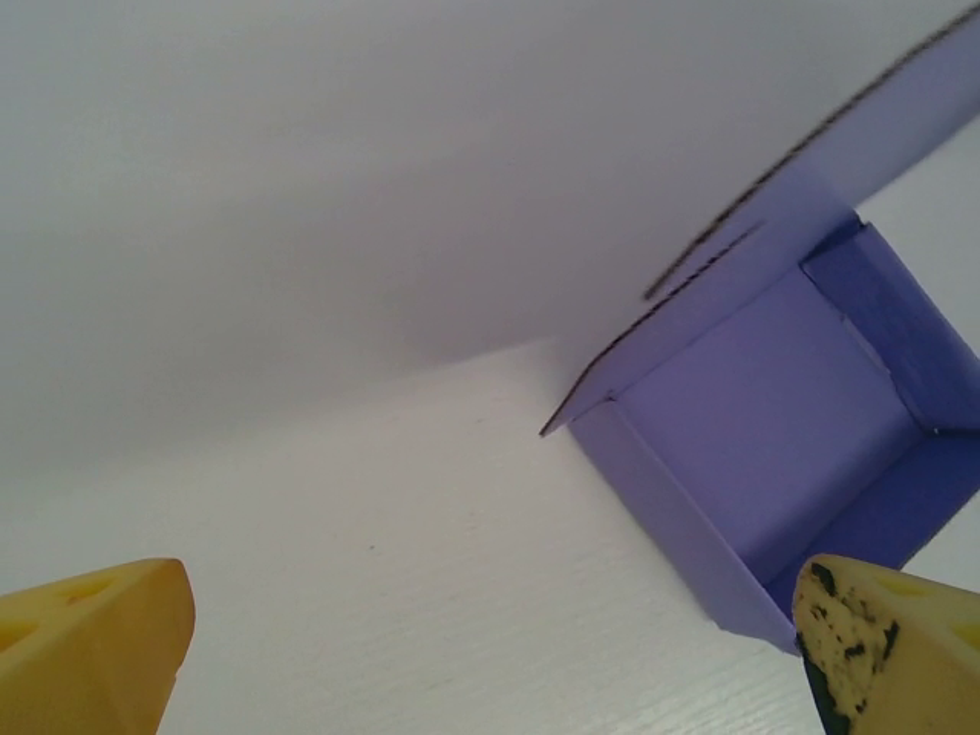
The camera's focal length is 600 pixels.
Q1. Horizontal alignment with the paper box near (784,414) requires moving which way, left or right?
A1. right

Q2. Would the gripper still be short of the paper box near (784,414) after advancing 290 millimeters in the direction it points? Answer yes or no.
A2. no

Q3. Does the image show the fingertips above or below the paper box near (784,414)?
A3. below

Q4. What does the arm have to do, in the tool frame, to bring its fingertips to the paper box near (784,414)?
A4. right 129 millimeters, down 64 millimeters, forward 163 millimeters

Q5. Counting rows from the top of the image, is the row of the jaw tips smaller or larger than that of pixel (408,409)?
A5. larger

